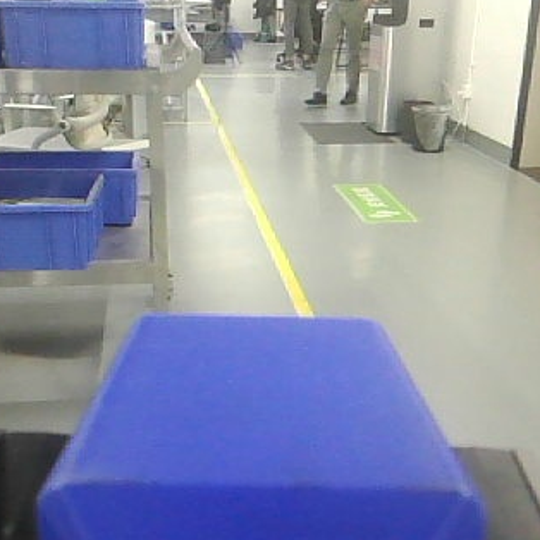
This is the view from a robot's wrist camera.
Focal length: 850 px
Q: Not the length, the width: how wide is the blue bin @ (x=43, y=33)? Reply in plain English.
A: The width of the blue bin @ (x=43, y=33) is 15.2 centimeters.
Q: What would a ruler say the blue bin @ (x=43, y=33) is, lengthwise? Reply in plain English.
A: In real life, the blue bin @ (x=43, y=33) is about 33.1 centimeters long.
